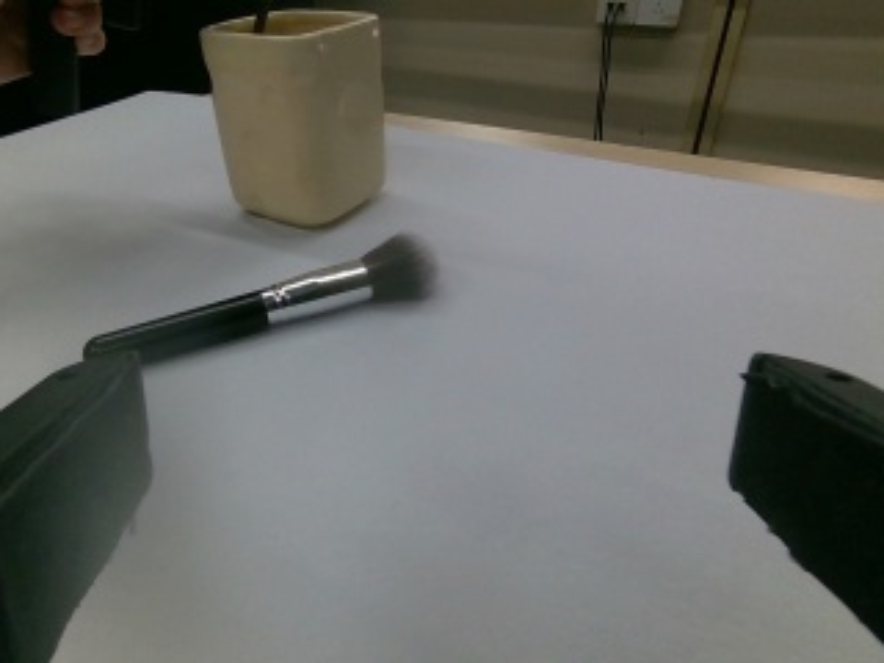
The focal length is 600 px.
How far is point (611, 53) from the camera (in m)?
1.373
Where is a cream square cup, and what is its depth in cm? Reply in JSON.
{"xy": [296, 75], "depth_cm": 30.7}
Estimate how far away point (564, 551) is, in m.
0.178
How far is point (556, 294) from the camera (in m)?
0.291
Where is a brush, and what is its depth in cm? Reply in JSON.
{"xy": [390, 274], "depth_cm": 28.6}
